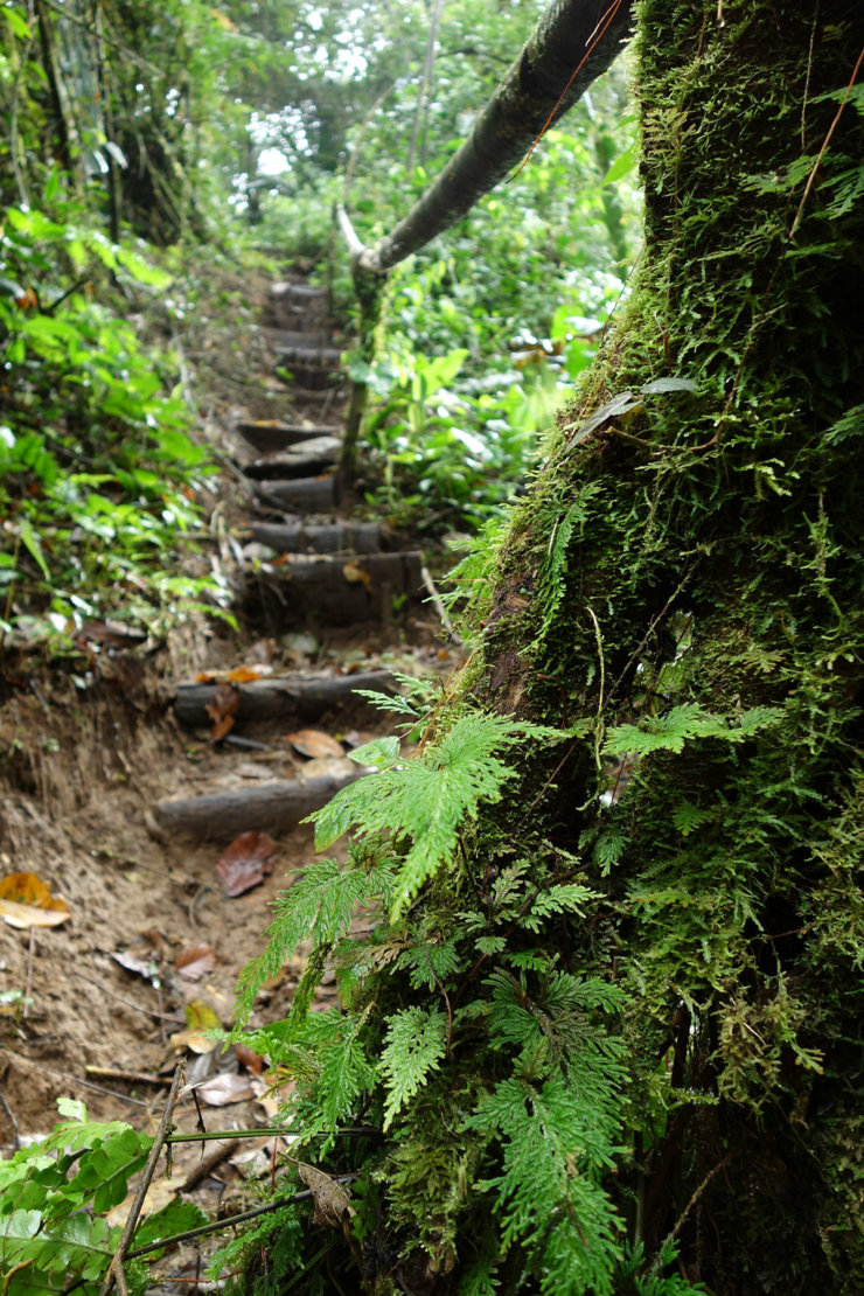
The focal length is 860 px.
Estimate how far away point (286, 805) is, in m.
1.805
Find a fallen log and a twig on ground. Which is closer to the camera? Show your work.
Fallen log: pixel (281, 696), depth ≈ 211.0 cm
Twig on ground: pixel (235, 1218), depth ≈ 63.3 cm
Compare the depths: 63.3 < 211.0
Answer: twig on ground
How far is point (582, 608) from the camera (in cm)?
71.2
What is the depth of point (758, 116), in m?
0.650
